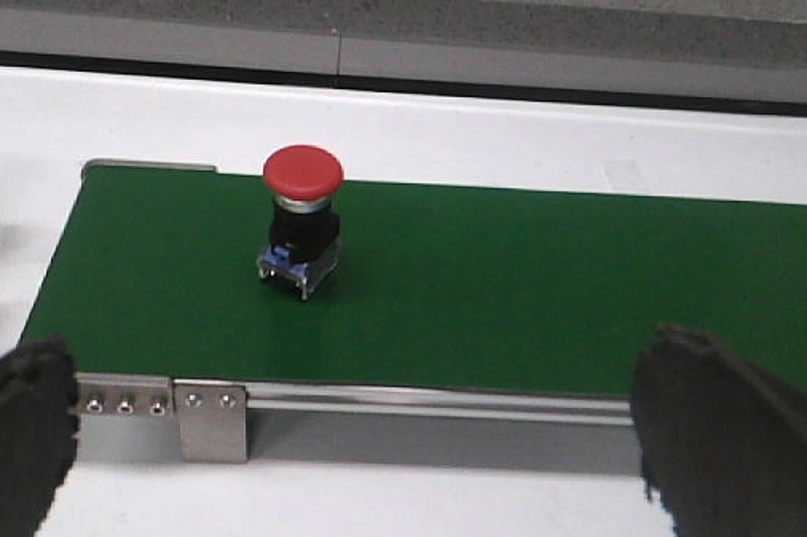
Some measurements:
**Question:** Report the depth value at the green conveyor belt. Give it in cm.
**Answer:** About 41.3 centimetres.

**Question:** Give me the depth of the red button at [302, 171]. Give it in cm.
**Answer:** About 36.7 centimetres.

**Question:** Planning a pinch grasp on the red button at [302, 171]: how wide is it in cm?
**Answer:** About 3.7 centimetres.

